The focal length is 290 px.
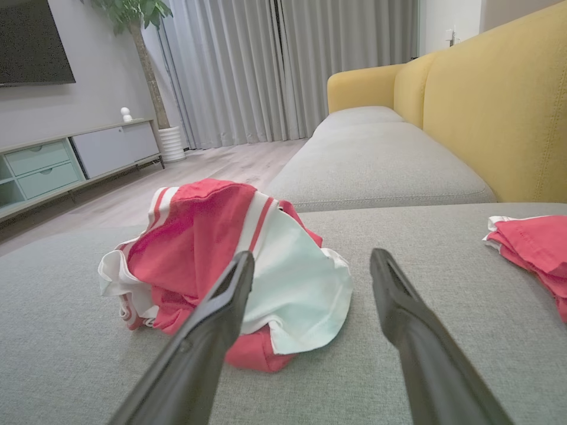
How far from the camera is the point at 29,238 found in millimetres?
1767

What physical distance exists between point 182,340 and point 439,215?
411mm

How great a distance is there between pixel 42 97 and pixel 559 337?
3111 mm

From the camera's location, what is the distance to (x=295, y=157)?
3.464 ft

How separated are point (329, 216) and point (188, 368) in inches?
15.79

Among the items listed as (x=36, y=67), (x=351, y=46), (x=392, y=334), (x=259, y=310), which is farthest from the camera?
(x=351, y=46)

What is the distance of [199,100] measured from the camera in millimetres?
3894

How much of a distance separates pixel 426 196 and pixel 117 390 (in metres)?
0.585

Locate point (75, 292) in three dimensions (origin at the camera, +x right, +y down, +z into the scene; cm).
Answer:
(-24.4, 9.4, 35.0)

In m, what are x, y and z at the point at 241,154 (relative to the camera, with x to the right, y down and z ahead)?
(-0.450, -0.633, 3.303)

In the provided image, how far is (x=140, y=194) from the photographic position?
2296 mm

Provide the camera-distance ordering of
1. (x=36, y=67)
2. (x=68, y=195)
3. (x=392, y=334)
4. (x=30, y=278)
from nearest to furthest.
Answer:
(x=392, y=334), (x=30, y=278), (x=36, y=67), (x=68, y=195)

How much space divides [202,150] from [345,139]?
10.535 feet

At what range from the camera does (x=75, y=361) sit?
25.0 cm

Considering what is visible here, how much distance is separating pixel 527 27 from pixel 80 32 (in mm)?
3328

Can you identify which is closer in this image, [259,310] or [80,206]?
[259,310]

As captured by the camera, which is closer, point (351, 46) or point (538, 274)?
point (538, 274)

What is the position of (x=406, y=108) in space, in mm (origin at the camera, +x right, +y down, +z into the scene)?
(762, -642, 1789)

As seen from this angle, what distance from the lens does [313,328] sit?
8.20 inches

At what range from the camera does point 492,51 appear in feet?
2.246

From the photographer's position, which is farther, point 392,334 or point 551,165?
point 551,165

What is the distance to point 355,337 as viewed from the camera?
21.7cm

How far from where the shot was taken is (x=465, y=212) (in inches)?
15.66
